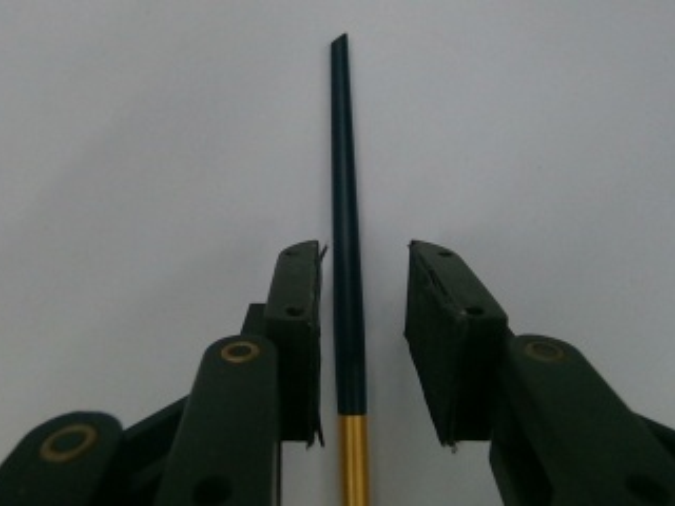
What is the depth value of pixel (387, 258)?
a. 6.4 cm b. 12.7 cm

b. 12.7 cm

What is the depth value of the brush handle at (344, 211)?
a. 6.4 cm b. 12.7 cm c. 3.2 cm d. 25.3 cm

b. 12.7 cm

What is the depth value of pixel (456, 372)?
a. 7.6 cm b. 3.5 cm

a. 7.6 cm

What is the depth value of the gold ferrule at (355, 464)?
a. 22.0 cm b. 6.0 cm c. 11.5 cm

c. 11.5 cm

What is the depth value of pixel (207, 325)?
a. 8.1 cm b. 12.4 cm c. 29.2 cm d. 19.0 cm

b. 12.4 cm

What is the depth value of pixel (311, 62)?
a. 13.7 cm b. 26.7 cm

a. 13.7 cm

